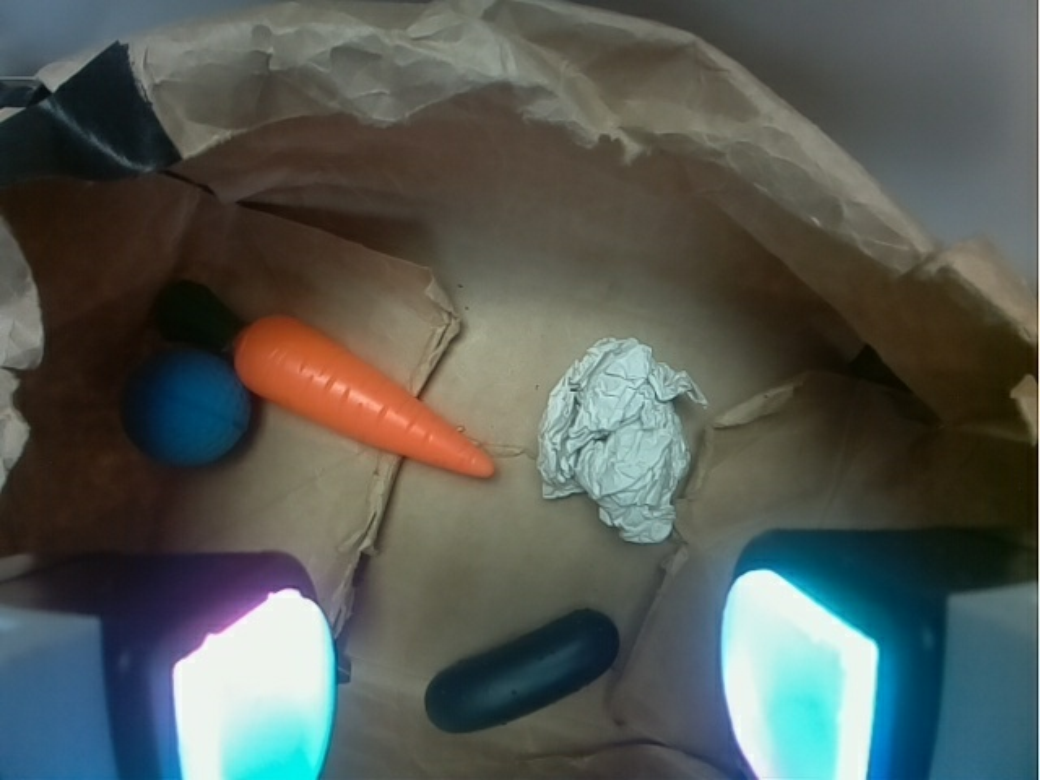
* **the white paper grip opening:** 49 millimeters
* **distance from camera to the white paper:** 161 millimeters
